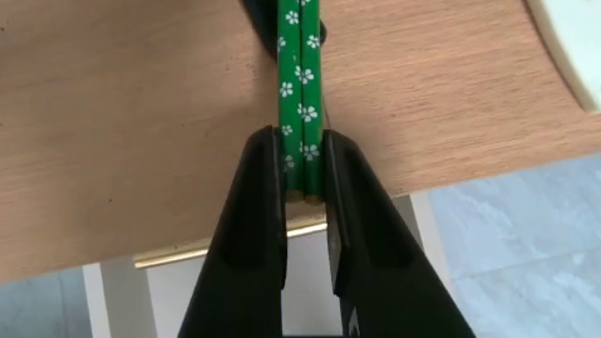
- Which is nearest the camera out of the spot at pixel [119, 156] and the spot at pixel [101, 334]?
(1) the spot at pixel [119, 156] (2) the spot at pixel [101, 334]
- 1
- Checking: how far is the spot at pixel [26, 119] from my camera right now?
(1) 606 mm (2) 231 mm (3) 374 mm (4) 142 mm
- 4
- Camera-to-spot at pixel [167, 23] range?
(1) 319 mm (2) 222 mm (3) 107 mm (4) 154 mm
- 4
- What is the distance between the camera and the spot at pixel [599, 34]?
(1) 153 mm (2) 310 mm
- 1
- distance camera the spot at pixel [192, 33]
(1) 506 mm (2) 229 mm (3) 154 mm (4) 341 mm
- 3
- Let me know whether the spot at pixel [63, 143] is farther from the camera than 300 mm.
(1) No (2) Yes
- 1
